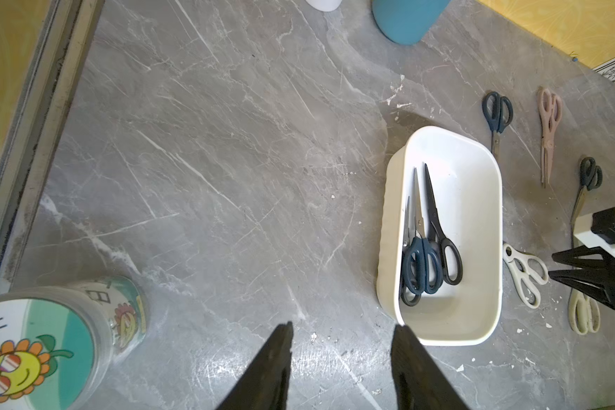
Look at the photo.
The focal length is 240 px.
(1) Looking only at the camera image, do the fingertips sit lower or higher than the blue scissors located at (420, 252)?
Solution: lower
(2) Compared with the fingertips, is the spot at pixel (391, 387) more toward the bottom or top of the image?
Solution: bottom
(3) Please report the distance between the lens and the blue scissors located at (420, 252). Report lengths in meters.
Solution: 0.323 metres
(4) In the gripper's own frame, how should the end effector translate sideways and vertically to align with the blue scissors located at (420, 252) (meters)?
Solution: right: 0.111 metres, down: 0.113 metres
